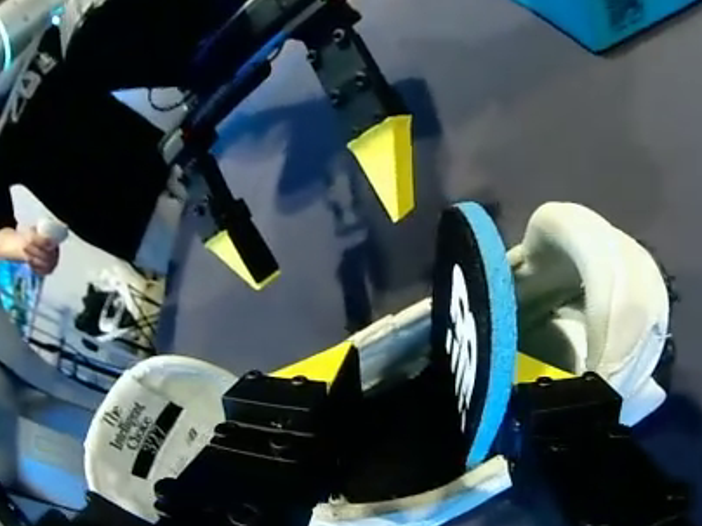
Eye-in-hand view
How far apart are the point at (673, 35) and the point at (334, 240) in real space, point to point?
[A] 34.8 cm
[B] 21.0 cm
A
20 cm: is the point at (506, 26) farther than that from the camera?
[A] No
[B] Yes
B
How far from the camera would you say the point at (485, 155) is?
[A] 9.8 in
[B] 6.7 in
A
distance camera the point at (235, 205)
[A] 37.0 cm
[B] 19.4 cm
B
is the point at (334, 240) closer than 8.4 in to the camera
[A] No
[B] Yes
A
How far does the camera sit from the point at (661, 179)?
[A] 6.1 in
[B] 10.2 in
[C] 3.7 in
A
